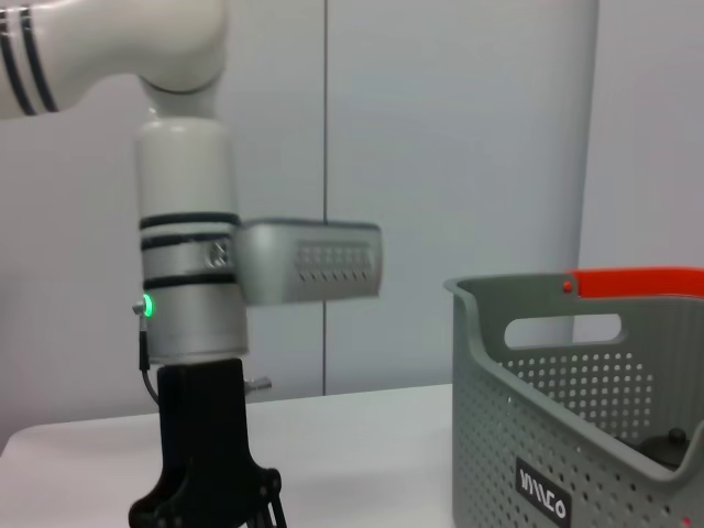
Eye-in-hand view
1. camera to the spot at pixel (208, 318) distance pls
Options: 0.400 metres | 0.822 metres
0.400 metres
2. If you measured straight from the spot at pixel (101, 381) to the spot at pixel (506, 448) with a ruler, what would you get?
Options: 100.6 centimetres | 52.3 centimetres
52.3 centimetres
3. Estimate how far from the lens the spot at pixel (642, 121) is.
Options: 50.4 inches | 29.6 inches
29.6 inches
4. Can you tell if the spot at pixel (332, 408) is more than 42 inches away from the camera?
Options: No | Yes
No
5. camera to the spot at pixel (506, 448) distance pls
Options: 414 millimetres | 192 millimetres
414 millimetres
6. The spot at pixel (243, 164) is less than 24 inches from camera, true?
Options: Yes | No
No
